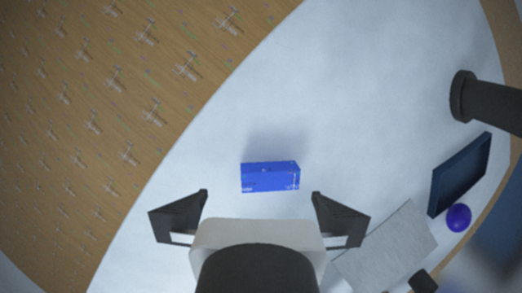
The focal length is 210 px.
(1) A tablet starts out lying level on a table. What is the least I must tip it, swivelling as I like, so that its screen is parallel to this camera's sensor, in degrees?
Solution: 21°
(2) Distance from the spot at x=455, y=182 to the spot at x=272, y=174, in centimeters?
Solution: 40 centimeters
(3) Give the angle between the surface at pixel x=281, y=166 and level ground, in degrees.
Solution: 89°
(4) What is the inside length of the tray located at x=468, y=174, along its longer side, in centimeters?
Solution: 21 centimeters
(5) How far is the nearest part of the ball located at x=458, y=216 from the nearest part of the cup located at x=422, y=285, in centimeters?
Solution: 18 centimeters
